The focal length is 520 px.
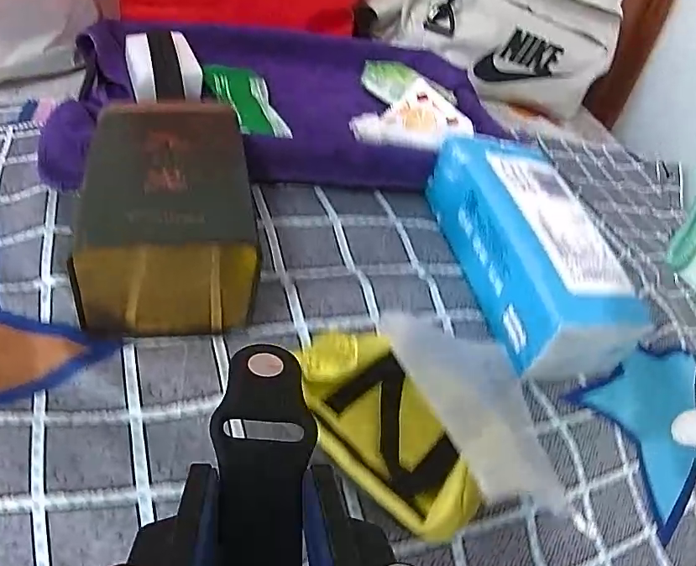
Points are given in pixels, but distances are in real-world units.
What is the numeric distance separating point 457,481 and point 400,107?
316 mm

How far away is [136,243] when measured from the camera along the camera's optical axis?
0.616 feet

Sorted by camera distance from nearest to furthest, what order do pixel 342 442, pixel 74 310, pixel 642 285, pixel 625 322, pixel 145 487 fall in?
pixel 145 487, pixel 342 442, pixel 74 310, pixel 625 322, pixel 642 285

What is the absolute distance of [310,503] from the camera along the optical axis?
0.105 metres

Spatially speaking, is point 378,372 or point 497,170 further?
point 497,170

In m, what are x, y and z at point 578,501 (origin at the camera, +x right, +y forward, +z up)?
(0.126, 0.234, -0.108)

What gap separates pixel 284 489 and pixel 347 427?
9.9cm

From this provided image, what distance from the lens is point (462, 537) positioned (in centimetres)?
20.6

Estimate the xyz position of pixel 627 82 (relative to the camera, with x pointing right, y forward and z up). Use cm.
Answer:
(47.3, 72.3, 34.0)

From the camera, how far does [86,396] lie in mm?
199

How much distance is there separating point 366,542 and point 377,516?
0.406ft

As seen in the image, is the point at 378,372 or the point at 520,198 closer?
the point at 378,372

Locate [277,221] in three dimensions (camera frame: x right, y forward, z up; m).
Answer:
(-0.042, 0.308, 0.037)

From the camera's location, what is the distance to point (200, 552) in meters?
0.081

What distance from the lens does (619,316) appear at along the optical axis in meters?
0.257

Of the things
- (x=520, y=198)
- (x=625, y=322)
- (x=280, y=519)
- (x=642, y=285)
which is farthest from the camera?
(x=642, y=285)

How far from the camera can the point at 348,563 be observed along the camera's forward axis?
3.15 inches

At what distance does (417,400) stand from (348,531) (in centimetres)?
14.9

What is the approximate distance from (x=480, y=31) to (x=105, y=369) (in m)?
0.493

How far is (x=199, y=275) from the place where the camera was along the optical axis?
0.209m

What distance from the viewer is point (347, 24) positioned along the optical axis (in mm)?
478

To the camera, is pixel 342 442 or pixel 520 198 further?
pixel 520 198

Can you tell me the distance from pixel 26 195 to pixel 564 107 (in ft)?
1.973
